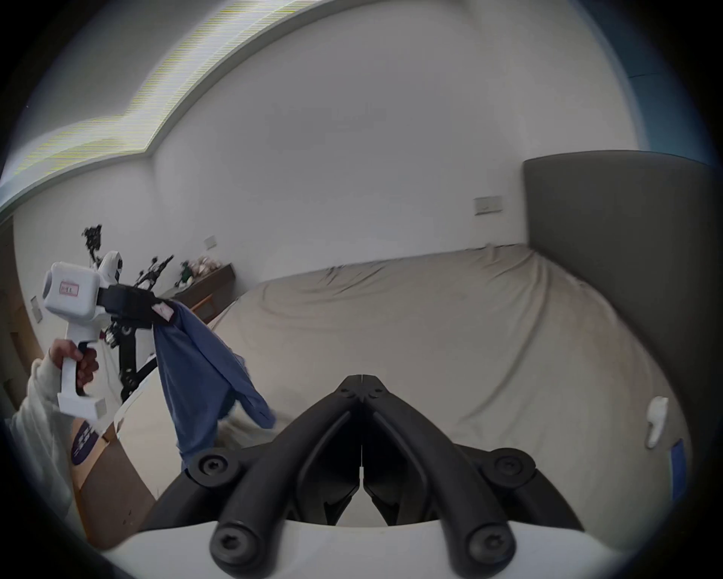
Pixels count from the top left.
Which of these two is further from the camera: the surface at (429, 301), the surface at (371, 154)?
the surface at (371, 154)
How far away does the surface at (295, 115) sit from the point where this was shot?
The surface at (295, 115) sits about 41.8 inches away.
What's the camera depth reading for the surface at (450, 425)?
Maybe 13.7 inches.
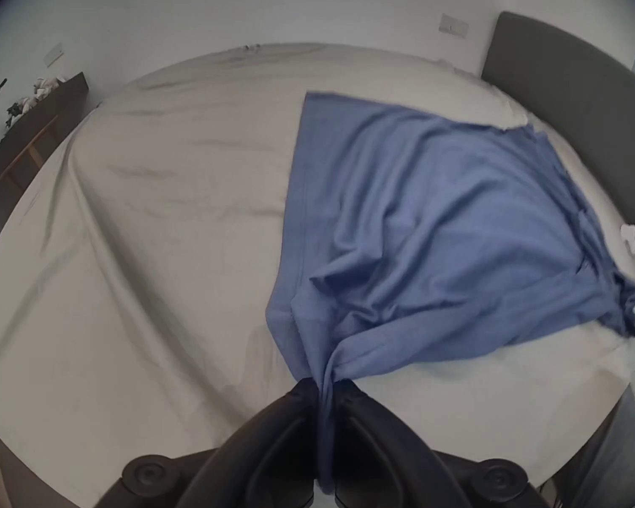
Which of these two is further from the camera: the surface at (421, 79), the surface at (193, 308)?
the surface at (421, 79)
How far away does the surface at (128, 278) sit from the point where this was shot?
The surface at (128, 278) sits about 7.5 inches away.
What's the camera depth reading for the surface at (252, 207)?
Maybe 9.4 inches.
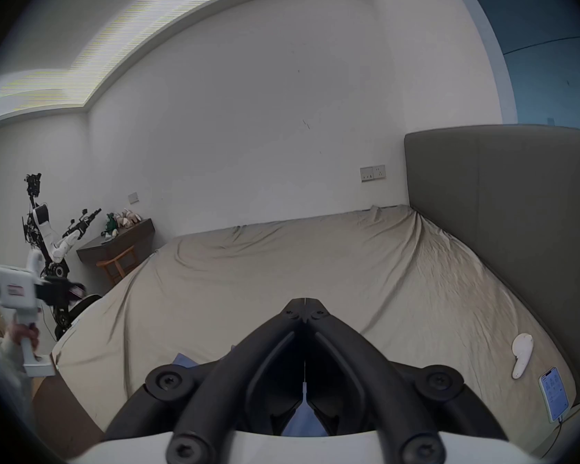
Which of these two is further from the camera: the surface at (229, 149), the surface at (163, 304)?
the surface at (229, 149)
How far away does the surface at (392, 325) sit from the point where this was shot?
The surface at (392, 325) sits about 17.6 inches away.
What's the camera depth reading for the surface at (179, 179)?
Maybe 59.8 inches.
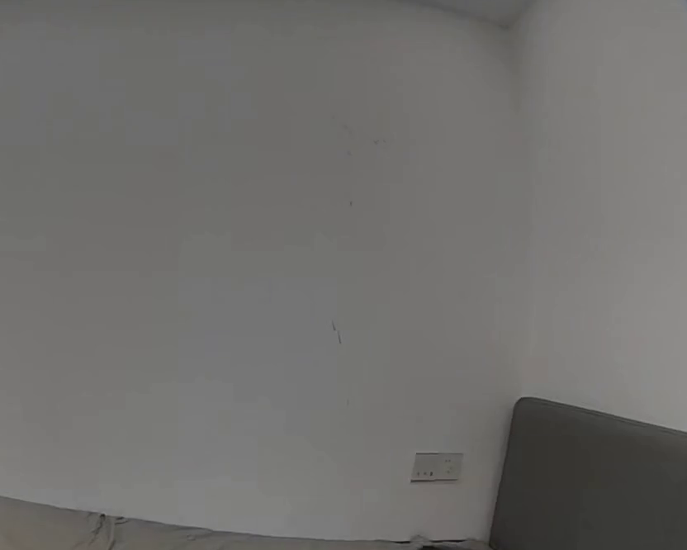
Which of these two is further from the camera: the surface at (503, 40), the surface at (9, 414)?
the surface at (503, 40)
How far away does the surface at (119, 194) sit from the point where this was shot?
The surface at (119, 194) sits about 49.6 inches away.
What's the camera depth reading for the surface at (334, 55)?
Maybe 58.6 inches.
